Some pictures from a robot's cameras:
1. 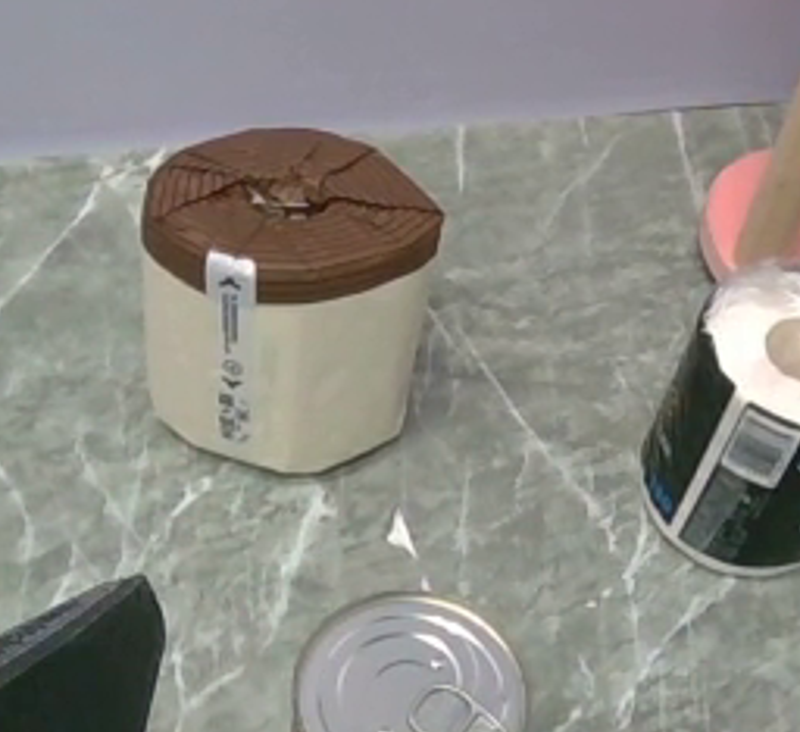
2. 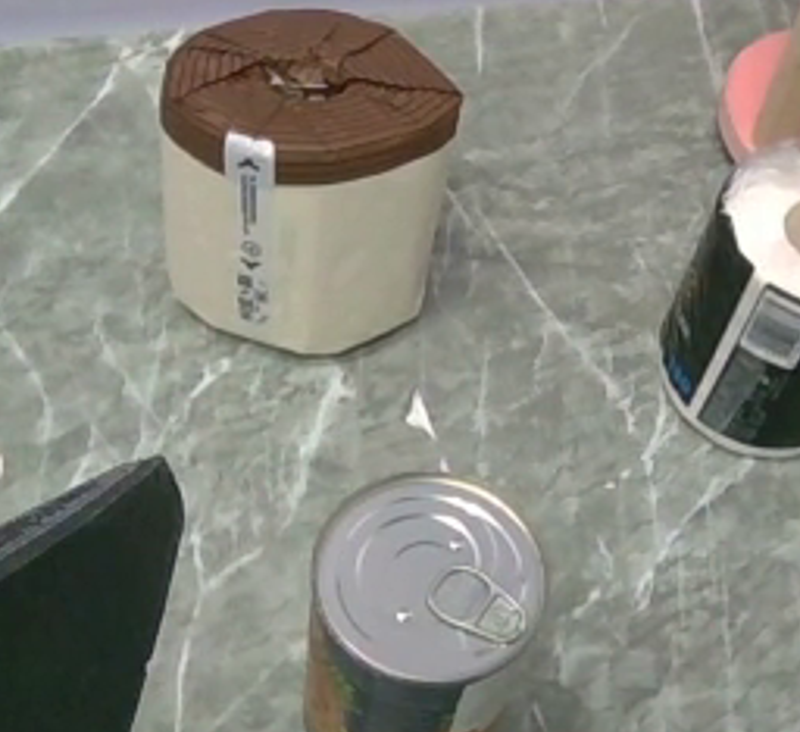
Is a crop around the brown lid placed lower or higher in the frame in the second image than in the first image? higher
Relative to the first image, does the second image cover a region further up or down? down
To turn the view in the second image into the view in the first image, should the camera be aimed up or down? up
